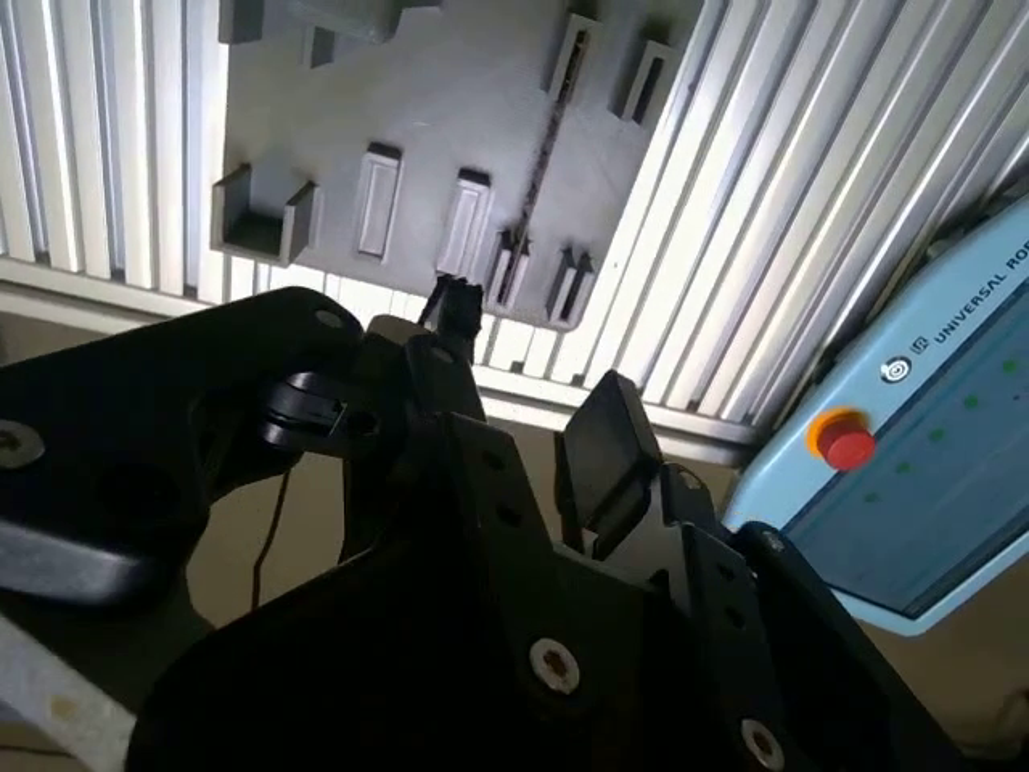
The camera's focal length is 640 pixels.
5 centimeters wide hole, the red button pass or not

Yes.

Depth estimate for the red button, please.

~36.0 centimeters.

